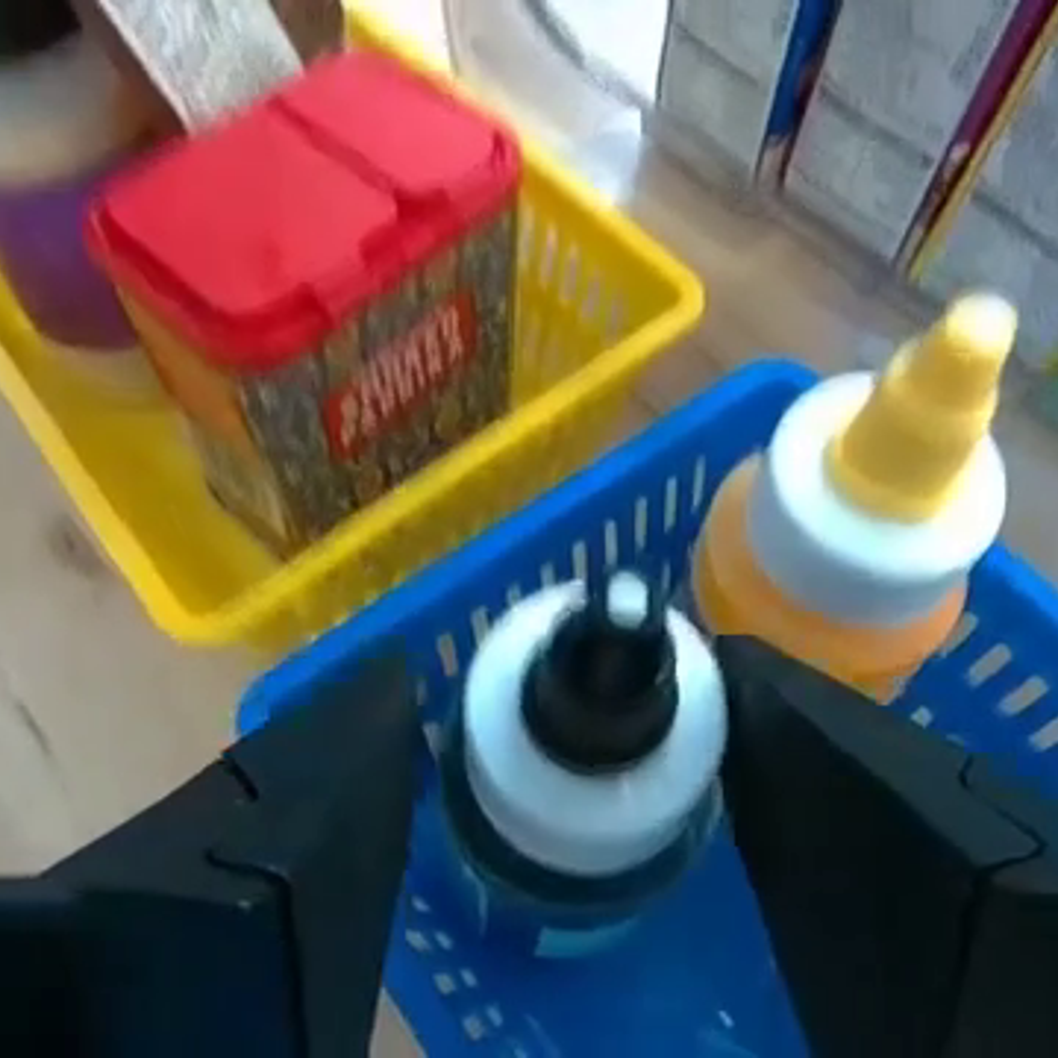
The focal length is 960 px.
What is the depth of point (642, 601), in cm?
7.9
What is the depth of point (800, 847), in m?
0.082
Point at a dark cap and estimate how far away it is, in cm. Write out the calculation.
Position in the image: (601, 680)
Edges: (554, 637), (672, 720)
Size in the image = √((672 - 554)² + (720 - 637)²) = 144 px
True size ≈ 1.3 cm
Depth = focal length × true size / size in the image = 960 × 1.3 / 144 = 8.7 cm
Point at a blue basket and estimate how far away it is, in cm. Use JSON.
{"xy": [1033, 689], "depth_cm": 15.3}
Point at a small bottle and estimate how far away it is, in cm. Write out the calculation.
Position in the image: (856, 518)
Edges: (776, 426), (998, 533)
Size in the image = √((998 - 776)² + (533 - 426)²) = 246 px
True size ≈ 2.7 cm
Depth = focal length × true size / size in the image = 960 × 2.7 / 246 = 10.5 cm
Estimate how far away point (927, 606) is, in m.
0.111
